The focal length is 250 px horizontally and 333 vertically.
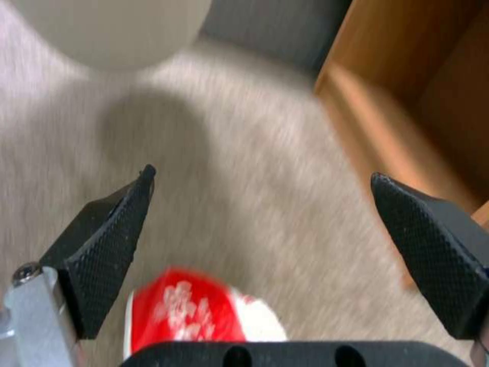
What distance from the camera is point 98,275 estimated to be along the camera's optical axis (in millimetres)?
75

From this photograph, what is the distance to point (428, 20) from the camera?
1.757 ft

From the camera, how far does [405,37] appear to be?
0.55m

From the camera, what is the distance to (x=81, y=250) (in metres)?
0.07

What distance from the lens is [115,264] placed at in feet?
0.28

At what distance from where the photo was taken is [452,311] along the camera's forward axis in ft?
0.25

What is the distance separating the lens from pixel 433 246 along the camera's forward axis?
8.2 cm

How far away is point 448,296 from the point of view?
0.255ft

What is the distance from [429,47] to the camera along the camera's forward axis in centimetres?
57.6

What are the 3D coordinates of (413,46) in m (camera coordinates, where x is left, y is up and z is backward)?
(-0.391, 0.238, -0.568)
